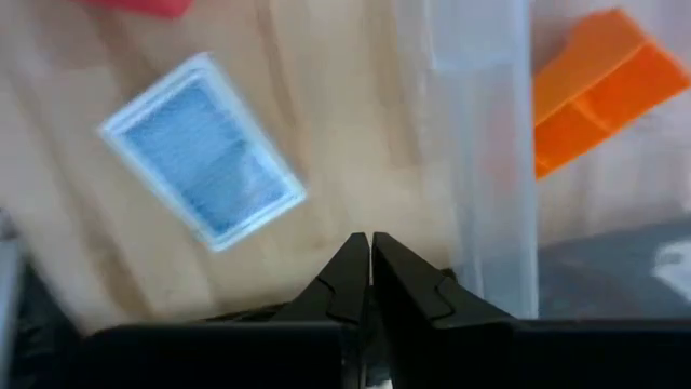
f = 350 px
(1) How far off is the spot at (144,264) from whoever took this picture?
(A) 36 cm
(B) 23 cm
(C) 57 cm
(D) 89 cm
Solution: B
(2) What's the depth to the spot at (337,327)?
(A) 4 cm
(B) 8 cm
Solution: A
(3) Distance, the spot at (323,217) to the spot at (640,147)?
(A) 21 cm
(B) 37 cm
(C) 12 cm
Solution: A
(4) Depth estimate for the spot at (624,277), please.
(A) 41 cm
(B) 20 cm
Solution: B
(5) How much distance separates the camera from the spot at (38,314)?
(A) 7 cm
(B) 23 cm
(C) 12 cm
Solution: B
